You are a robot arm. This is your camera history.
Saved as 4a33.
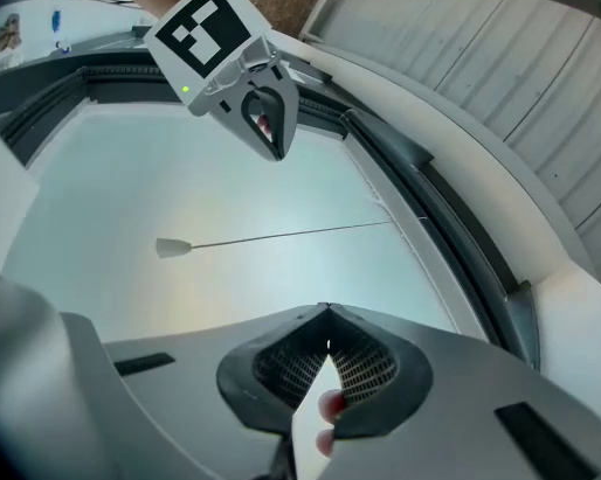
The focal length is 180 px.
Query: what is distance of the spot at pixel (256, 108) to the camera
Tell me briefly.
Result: Looks like 37.1 cm.
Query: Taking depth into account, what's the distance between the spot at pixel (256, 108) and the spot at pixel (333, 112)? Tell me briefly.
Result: About 23.4 cm apart.
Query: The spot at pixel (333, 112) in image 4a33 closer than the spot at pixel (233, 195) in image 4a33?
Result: No.
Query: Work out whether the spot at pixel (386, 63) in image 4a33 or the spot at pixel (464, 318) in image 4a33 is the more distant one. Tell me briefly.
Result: the spot at pixel (386, 63) in image 4a33
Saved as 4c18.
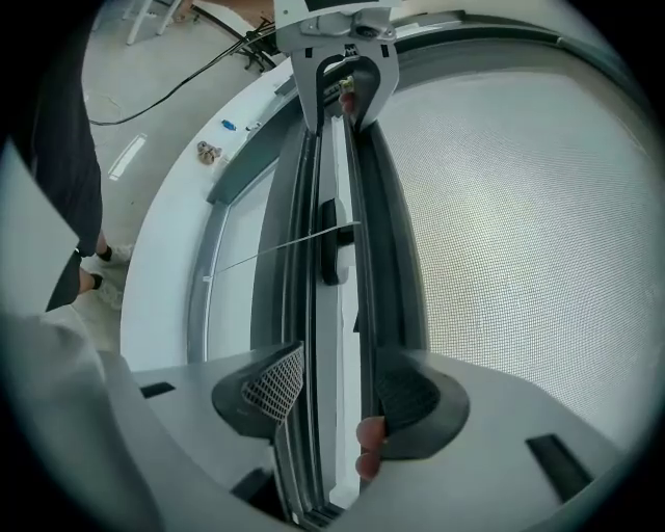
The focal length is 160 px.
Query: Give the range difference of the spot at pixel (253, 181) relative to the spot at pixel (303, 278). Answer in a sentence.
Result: It's 37.0 cm deeper.
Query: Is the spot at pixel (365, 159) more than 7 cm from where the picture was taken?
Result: Yes.
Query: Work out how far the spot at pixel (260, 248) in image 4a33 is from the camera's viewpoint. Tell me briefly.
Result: Looks like 22.4 cm.
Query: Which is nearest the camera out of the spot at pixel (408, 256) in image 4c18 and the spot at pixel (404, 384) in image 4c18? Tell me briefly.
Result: Should be the spot at pixel (404, 384) in image 4c18.
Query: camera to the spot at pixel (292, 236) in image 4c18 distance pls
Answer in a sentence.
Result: The depth is 17.2 cm.
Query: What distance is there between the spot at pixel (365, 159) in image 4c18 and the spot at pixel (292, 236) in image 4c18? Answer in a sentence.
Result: My estimate is 11.5 cm.
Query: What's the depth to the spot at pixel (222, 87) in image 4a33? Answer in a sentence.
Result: I'd estimate 12.7 cm.
